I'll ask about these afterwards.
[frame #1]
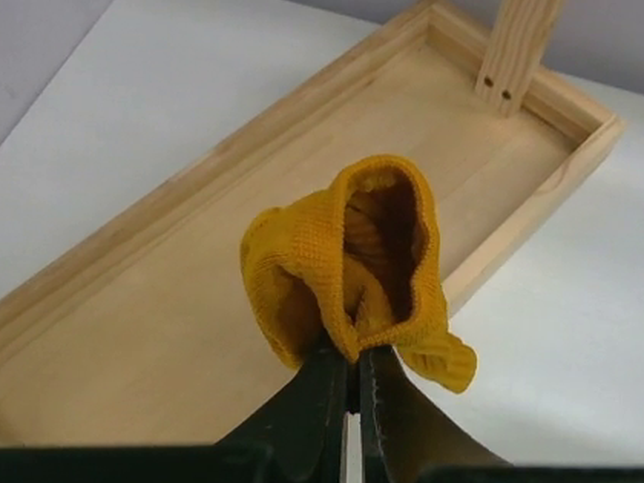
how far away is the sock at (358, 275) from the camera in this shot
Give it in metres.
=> Around 0.149 m.
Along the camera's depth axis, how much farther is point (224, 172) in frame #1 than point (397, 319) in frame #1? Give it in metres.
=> Around 0.387 m.
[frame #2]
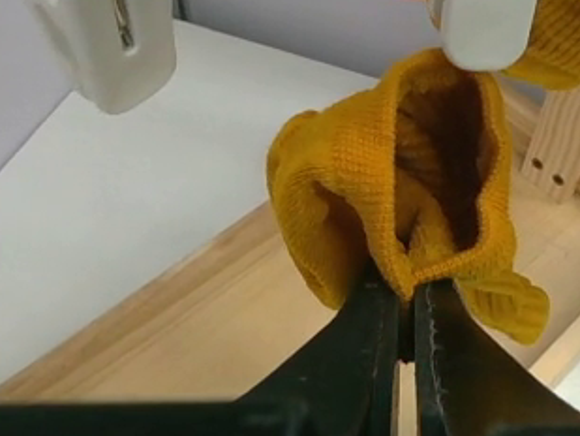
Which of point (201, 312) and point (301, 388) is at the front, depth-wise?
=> Point (301, 388).
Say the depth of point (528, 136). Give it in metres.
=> Around 0.607 m.
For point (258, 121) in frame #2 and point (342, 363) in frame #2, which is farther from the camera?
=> Point (258, 121) in frame #2.
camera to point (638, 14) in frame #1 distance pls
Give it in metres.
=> Around 0.558 m.
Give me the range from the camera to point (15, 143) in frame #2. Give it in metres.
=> Around 0.653 m.
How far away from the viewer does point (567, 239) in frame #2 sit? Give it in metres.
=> Around 0.574 m.
